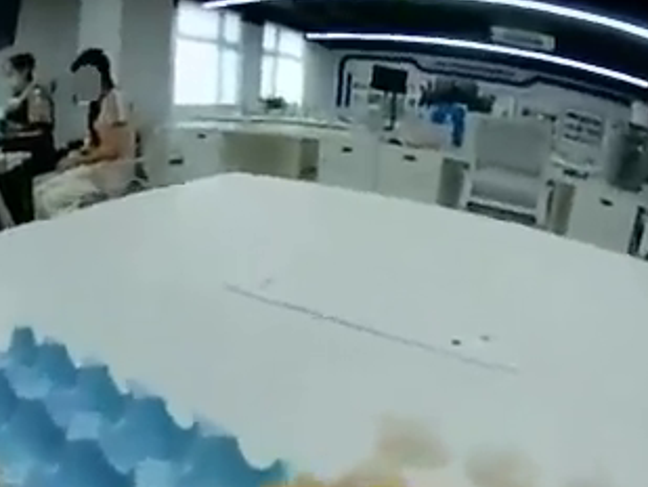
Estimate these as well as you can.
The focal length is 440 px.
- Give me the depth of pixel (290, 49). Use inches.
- 240.1 in.
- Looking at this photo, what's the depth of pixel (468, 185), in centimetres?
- 234.8 cm.
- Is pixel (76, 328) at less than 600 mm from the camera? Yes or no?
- Yes.
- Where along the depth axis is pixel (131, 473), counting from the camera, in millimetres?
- 162 mm.
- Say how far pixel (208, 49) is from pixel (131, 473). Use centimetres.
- 587.6 cm.
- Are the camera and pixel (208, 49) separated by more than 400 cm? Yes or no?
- Yes.
